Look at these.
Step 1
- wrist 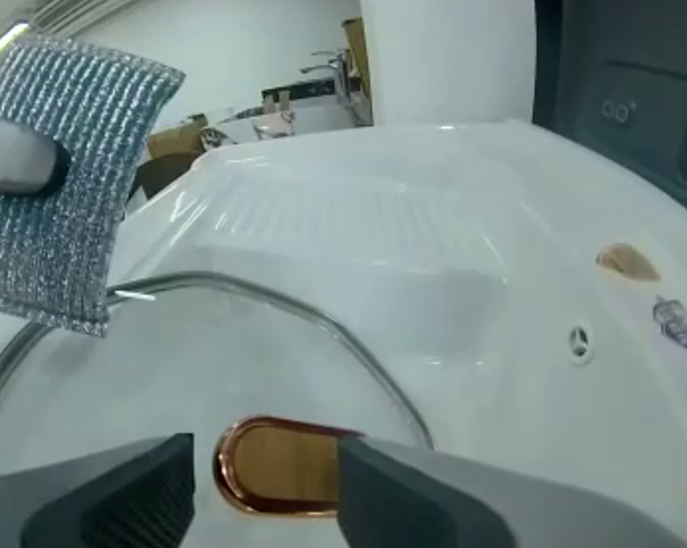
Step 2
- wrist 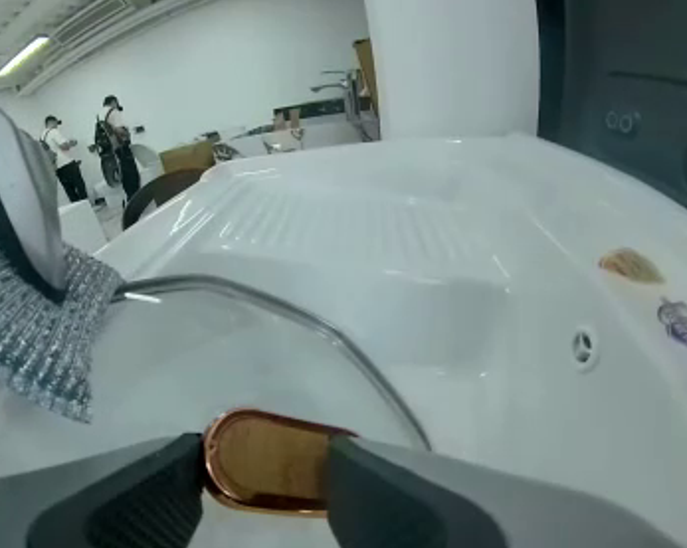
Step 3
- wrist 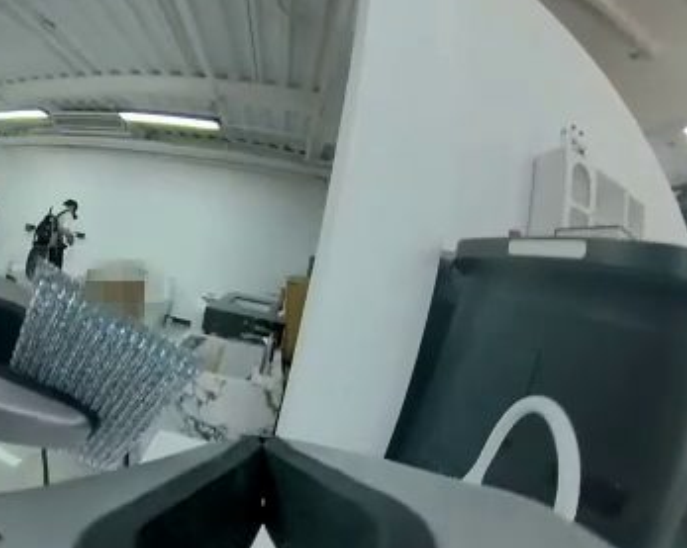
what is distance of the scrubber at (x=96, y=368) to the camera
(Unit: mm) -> approx. 98 millimetres
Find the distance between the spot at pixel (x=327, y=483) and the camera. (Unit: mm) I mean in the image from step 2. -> approx. 101 millimetres
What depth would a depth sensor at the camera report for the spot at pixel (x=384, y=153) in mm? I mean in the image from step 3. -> approx. 608 millimetres
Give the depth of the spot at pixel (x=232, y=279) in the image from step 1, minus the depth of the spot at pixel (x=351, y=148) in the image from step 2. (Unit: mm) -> -200 millimetres
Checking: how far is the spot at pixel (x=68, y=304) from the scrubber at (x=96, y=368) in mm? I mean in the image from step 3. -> approx. 33 millimetres
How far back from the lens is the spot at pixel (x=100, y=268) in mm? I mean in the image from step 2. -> approx. 136 millimetres
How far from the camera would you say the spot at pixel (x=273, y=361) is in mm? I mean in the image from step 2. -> approx. 243 millimetres
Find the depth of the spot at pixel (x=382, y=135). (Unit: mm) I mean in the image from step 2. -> approx. 461 millimetres
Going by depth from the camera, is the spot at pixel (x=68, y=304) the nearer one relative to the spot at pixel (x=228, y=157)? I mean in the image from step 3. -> yes
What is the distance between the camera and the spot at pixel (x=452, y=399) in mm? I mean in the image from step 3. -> approx. 583 millimetres
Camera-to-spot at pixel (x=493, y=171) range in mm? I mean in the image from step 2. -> approx. 359 millimetres
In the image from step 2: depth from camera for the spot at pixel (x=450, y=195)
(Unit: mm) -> approx. 378 millimetres
